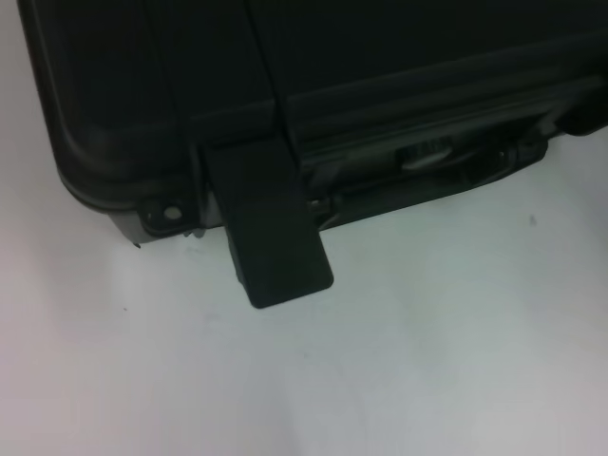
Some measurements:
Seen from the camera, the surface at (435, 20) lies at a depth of 0.19 metres.
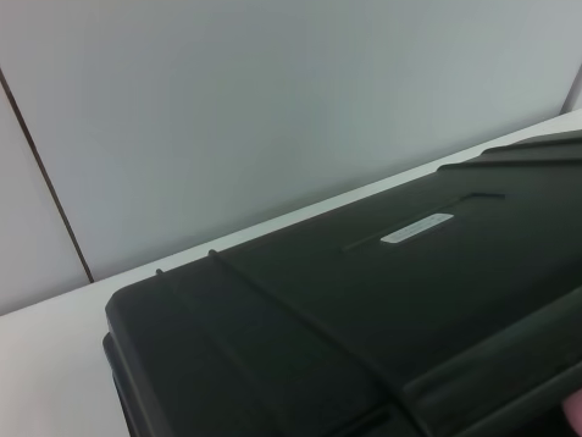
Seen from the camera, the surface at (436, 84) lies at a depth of 0.54 metres.
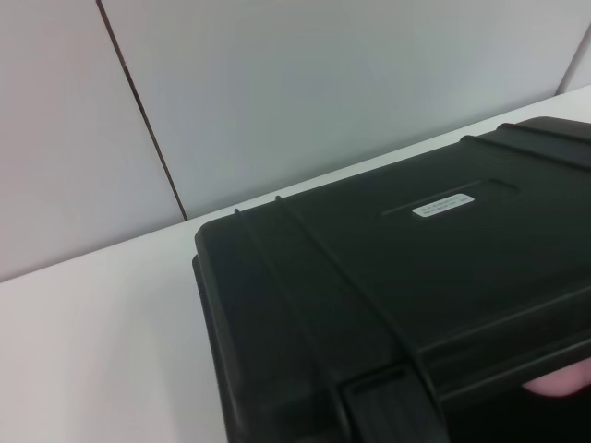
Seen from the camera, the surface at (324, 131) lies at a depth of 0.51 metres.
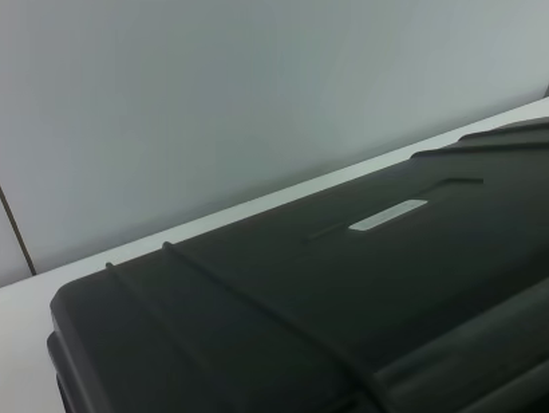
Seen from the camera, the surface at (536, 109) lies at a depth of 0.63 metres.
